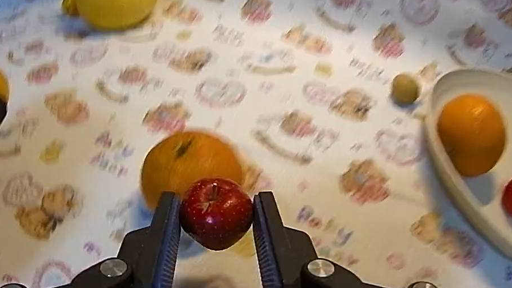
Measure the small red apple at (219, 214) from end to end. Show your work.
Real size ≈ 2.5 cm
Edge pixels: (188, 189), (243, 234)
Apparent size = √((243 − 188)² + (234 − 189)²) = 71 px
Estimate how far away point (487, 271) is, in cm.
13.2
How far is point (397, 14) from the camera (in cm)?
27.6
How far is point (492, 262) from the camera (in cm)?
13.5
